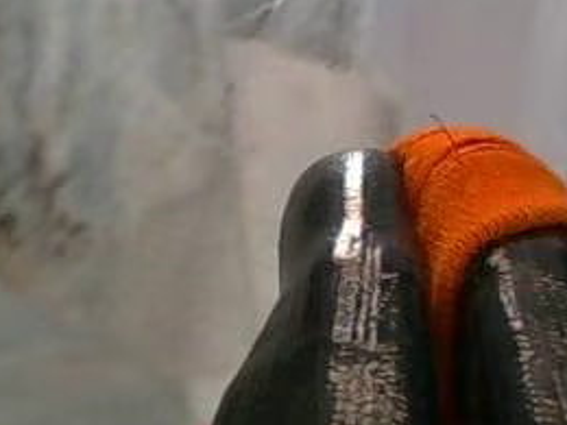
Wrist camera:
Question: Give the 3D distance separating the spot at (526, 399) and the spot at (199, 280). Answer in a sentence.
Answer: In the real scene, the spot at (526, 399) and the spot at (199, 280) are separated by 784 mm, point to point.

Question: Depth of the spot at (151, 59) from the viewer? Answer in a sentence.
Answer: Relative to the camera, the spot at (151, 59) sits at a depth of 979 mm.

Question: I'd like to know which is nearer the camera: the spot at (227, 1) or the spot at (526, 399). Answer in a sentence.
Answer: Of the spot at (227, 1) and the spot at (526, 399), the camera is closer to the spot at (526, 399).

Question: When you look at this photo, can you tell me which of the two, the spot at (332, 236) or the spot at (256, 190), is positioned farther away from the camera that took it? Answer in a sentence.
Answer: Of the spot at (332, 236) and the spot at (256, 190), the one with the larger depth is the spot at (256, 190).

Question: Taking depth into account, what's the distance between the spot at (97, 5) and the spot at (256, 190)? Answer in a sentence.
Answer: Between the spot at (97, 5) and the spot at (256, 190), the distance is 334 mm.

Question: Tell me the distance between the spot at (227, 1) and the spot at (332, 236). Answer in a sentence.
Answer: The spot at (227, 1) and the spot at (332, 236) are 965 mm apart.

